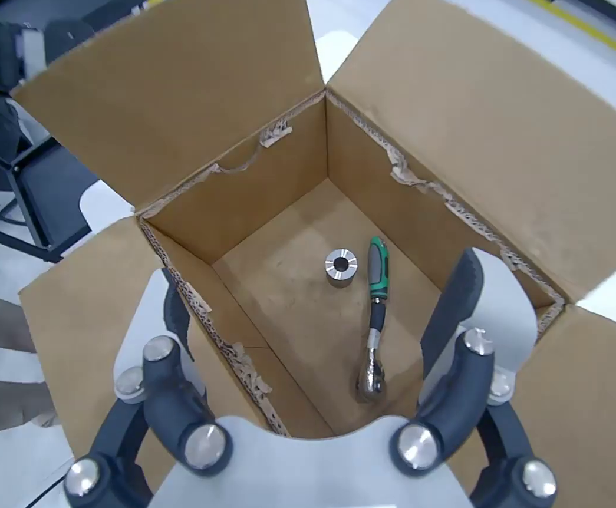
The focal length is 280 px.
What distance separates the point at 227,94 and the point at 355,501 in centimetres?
27.5

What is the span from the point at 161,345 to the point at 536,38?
6.933 feet

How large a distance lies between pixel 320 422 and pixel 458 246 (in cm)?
23.3

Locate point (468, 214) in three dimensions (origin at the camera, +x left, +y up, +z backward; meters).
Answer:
(-0.136, 0.031, -0.232)

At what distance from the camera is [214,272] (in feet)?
1.318

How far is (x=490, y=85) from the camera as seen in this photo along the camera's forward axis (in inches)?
8.65

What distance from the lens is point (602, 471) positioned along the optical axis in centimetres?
13.4

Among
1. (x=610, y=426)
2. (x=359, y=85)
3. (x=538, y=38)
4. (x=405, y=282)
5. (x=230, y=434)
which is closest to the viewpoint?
(x=230, y=434)

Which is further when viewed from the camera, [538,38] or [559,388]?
[538,38]

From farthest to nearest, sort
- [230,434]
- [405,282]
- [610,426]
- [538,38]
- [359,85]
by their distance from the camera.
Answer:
1. [538,38]
2. [405,282]
3. [359,85]
4. [610,426]
5. [230,434]

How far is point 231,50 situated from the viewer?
0.714 ft

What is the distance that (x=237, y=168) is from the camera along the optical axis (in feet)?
0.997

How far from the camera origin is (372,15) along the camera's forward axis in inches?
55.73

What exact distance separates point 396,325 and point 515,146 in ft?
0.772

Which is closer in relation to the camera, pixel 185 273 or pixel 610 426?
pixel 610 426

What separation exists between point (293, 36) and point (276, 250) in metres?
0.255

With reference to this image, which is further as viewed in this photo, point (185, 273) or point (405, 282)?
point (405, 282)

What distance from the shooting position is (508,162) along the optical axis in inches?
8.49

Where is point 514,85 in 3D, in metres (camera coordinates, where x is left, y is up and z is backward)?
(-0.173, 0.140, -0.211)

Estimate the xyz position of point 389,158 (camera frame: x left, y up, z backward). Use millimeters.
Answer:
(-78, 91, -267)

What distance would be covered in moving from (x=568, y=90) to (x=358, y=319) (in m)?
0.307

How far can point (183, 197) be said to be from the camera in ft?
0.946

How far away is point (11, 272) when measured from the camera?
108.8 centimetres
